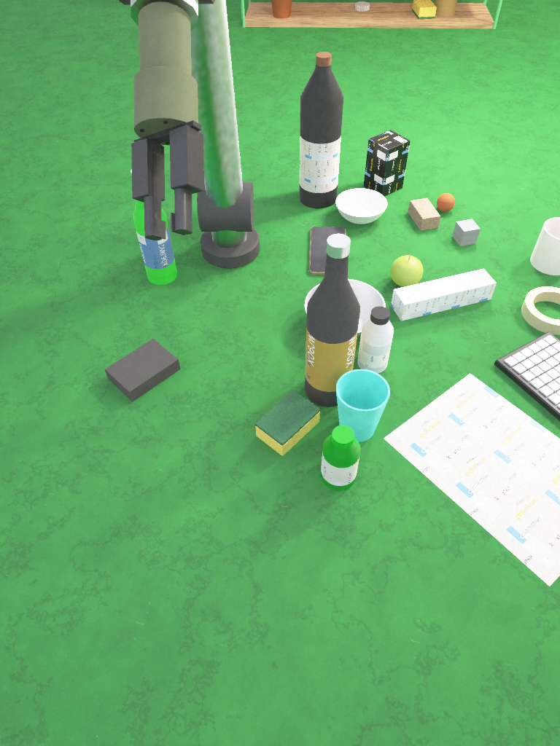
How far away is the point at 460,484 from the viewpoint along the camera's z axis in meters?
0.827

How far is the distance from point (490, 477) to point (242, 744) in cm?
48.3

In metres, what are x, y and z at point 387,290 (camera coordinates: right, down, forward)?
(0.211, -0.162, 1.107)

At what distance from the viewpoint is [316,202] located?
1.283 m

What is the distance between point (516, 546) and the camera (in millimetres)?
764

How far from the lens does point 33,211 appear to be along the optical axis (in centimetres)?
130.4

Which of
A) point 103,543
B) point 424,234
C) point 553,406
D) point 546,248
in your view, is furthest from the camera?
point 424,234

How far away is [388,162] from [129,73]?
3.386 ft

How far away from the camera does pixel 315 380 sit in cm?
88.4

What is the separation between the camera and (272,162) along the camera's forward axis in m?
1.431

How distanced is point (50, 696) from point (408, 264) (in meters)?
0.878

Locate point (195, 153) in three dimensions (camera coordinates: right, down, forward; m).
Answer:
(-0.087, -0.228, 0.586)

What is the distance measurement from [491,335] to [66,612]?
0.813m

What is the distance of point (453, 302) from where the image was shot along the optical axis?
105.7 centimetres

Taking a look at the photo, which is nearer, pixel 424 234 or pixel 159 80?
pixel 159 80

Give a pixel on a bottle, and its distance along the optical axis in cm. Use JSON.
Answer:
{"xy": [340, 459], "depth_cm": 76.4}

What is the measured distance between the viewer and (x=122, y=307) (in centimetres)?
108.6

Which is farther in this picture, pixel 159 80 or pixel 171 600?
pixel 171 600
